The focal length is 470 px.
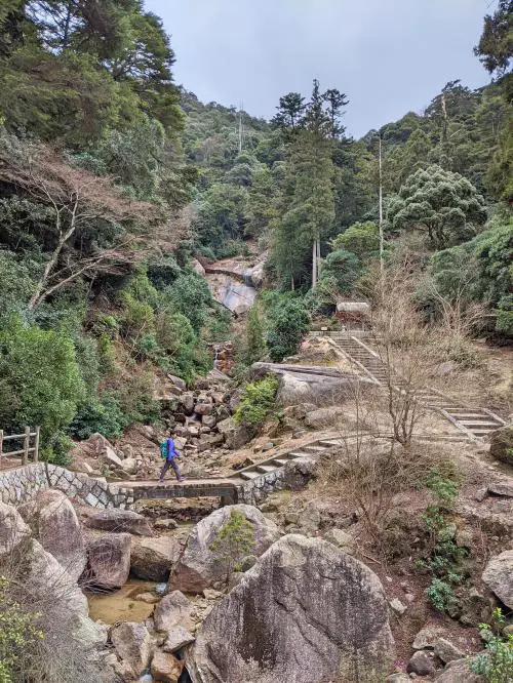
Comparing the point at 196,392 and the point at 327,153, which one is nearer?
the point at 196,392

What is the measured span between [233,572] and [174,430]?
10.8 meters

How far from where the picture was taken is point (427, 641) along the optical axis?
654cm

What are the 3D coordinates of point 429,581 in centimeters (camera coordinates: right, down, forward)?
(281, 391, 759)

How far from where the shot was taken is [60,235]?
51.5ft

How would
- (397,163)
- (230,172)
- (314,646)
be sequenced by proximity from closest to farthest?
1. (314,646)
2. (397,163)
3. (230,172)

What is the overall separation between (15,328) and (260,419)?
8001 mm

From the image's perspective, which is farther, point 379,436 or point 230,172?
point 230,172

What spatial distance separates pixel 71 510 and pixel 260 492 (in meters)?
4.93

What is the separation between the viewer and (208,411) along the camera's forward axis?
2036cm

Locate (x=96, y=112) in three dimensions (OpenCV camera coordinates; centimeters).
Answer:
(-538, -773, 1574)

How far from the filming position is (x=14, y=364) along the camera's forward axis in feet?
34.5

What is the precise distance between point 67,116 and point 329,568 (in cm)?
1664

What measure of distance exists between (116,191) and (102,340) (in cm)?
556

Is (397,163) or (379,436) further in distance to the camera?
(397,163)

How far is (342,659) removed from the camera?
596cm

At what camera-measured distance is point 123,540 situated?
867 centimetres

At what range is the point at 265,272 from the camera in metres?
39.8

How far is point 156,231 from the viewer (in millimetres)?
19438

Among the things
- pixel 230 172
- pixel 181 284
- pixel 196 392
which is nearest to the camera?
pixel 196 392

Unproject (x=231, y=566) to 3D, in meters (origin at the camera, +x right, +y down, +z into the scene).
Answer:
(-0.46, 4.08, 8.46)

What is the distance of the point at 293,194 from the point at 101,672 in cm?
3225

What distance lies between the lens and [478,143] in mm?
31719
